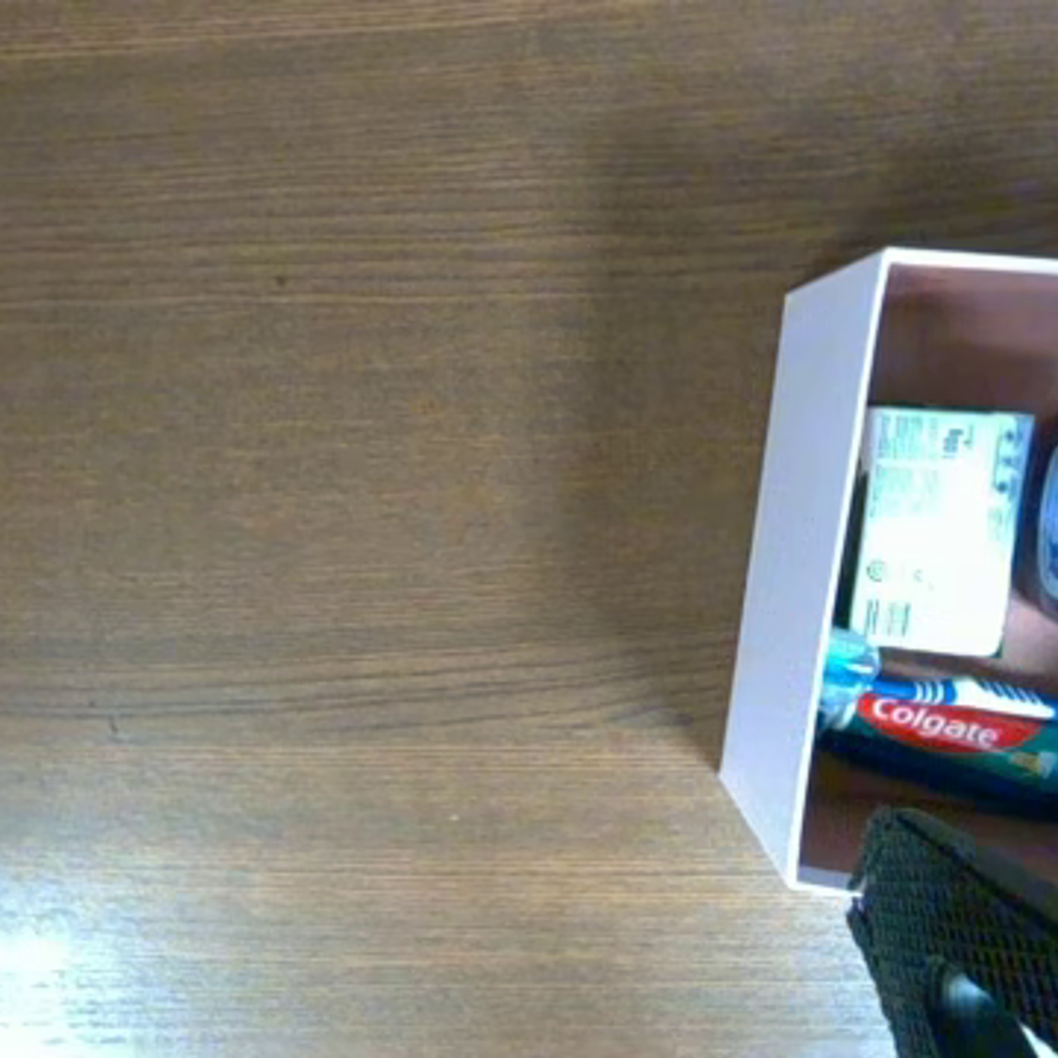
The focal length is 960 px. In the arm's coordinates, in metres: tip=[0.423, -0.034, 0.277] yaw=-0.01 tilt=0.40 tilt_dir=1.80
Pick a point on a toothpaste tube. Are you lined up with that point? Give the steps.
Toothpaste tube: pixel (1035, 765)
Spot straight below the gripper: (485, 566)
Gap right in the picture ≈ 0.205 m
Gap up in the picture ≈ -0.069 m
Picture right, in the arm's axes = (cos(yaw), sin(yaw)) = (cos(-0.01), sin(-0.01)) = (1.000, -0.010)
Picture up, in the arm's axes = (-sin(yaw), cos(yaw)) = (0.010, 1.000)
Move = gap right × picture right + gap up × picture up = 0.205 × (1.000, -0.010) + (-0.069) × (0.010, 1.000) = (0.204, -0.071) m
Goal = tip + move = (0.423, -0.034) + (0.204, -0.071) = (0.627, -0.105) m
Length of the move = √(0.204² + (-0.071)²) = 0.216 m
Lined up (within 0.02 m)? 0.216 ≥ 0.02, so no
